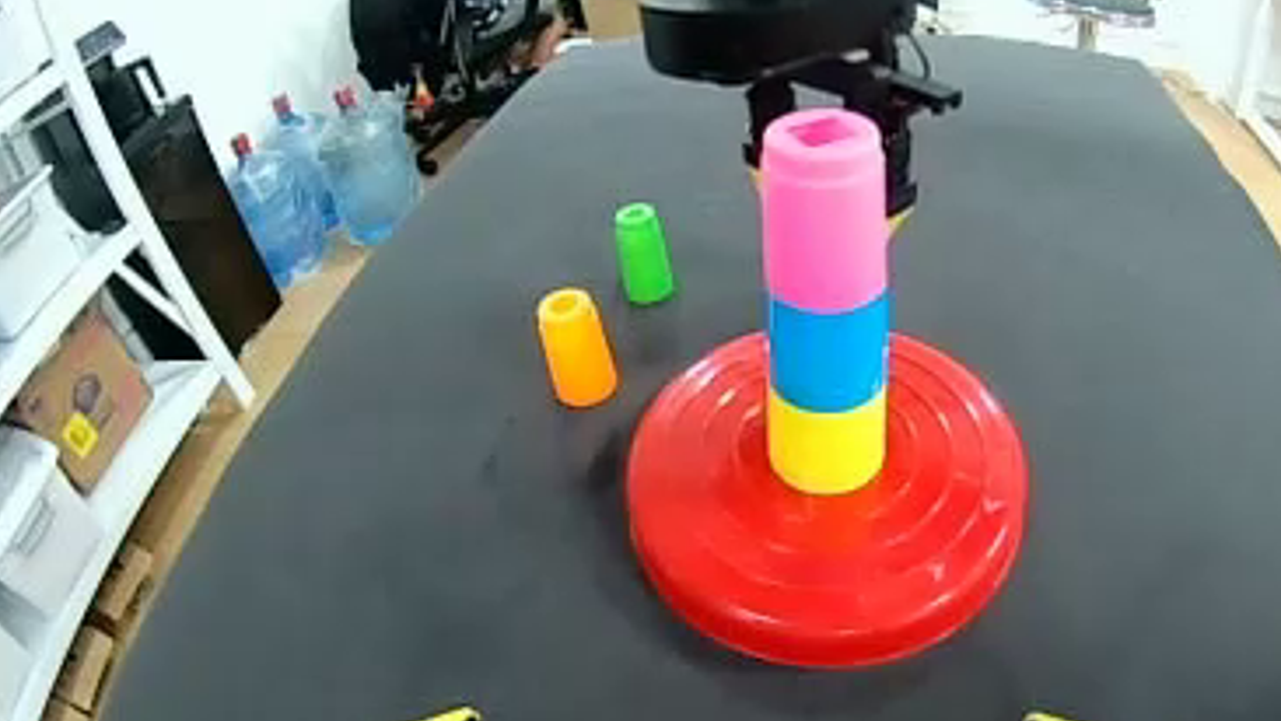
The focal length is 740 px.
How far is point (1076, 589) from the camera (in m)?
0.28
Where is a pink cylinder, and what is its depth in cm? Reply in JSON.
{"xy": [820, 159], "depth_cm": 19.6}
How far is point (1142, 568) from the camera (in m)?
0.28
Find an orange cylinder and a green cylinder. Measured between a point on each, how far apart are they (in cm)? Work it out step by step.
Orange cylinder: at (579, 355), depth ≈ 34.7 cm
Green cylinder: at (649, 281), depth ≈ 40.8 cm
Difference across the image ≈ 5.6 cm
Depth difference = 40.8 − 34.7 = 6.1 cm
Distance = √(difference across the image² + depth difference²) = √(5.6² + 6.1²) = 8.3 cm
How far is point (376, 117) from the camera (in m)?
1.65
